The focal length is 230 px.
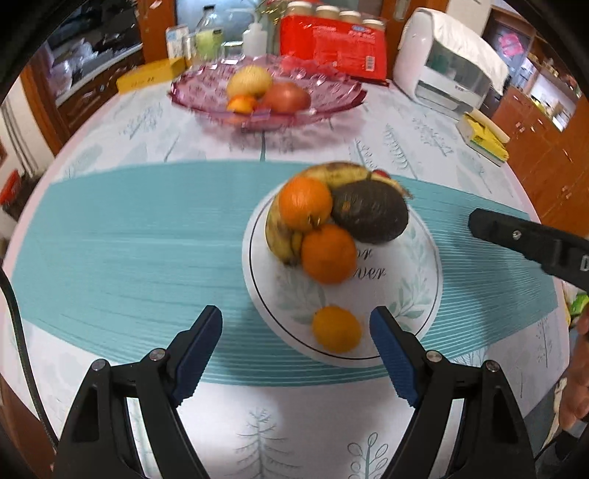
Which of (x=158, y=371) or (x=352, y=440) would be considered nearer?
(x=158, y=371)

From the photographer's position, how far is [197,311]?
6.46 inches

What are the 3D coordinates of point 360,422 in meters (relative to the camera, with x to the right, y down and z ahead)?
(0.052, 0.134, 0.133)

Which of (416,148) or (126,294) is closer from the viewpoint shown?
(126,294)

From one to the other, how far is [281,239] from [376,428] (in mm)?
174

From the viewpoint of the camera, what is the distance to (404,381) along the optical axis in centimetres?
6.6

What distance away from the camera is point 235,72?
30.3cm

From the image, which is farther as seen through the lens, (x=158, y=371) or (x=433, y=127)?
(x=433, y=127)

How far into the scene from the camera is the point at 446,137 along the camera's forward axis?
0.366 m

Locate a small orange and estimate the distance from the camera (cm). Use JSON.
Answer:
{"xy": [337, 329], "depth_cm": 14.5}

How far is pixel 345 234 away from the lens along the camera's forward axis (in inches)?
6.59

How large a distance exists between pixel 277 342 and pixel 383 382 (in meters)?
0.094

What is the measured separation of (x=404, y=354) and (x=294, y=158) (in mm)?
240

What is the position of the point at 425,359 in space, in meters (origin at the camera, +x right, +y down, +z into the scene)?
(0.050, 0.041, 0.067)

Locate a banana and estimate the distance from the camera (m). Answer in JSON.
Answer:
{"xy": [338, 174], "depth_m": 0.202}

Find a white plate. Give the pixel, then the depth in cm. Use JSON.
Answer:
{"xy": [412, 295], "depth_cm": 18.9}

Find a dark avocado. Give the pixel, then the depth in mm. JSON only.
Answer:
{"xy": [371, 214], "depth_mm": 165}

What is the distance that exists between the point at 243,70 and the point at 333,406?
1.346 ft

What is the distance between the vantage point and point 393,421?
5.24 inches

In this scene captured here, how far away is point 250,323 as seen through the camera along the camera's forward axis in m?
0.165

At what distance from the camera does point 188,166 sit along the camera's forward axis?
0.775 ft
